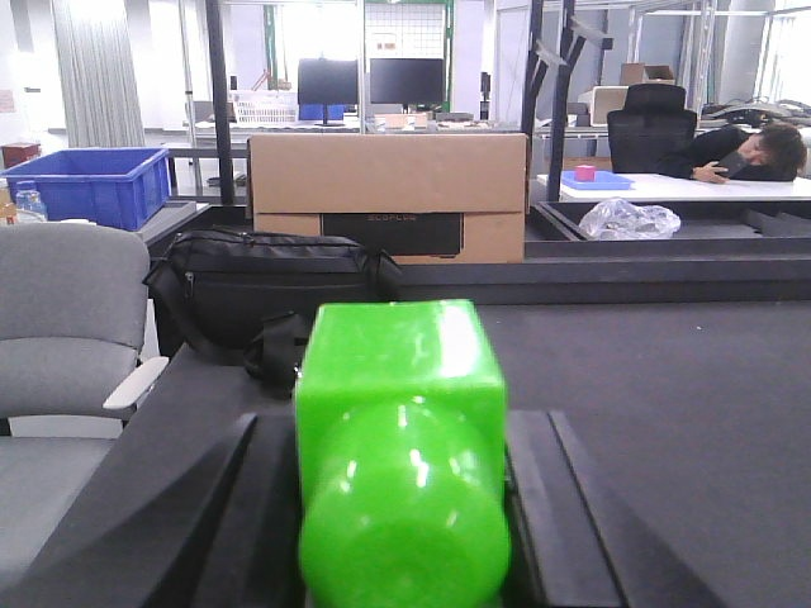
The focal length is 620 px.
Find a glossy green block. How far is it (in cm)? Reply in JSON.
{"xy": [401, 393], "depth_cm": 8.5}
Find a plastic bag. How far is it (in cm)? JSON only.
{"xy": [612, 221], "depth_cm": 174.4}
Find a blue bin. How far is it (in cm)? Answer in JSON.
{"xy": [108, 186], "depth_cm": 147.9}
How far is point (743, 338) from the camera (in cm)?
91.7
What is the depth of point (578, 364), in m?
0.842
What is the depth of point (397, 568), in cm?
7.4
